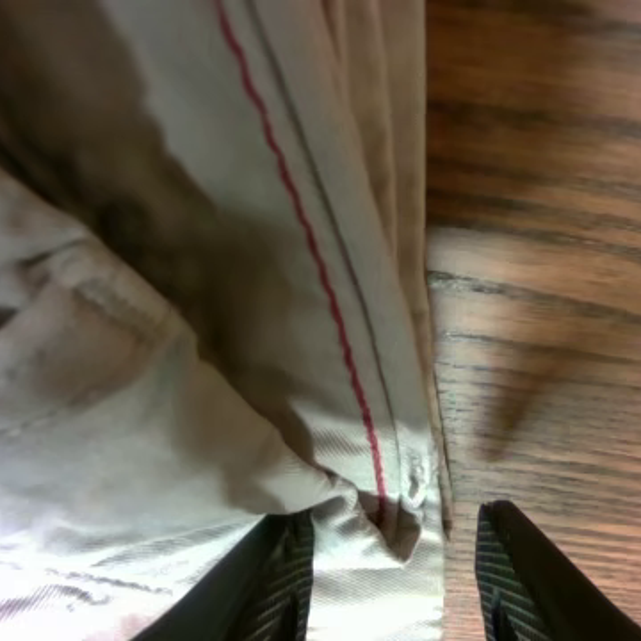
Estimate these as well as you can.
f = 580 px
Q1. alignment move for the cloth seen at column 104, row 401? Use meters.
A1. left 0.036, up 0.032

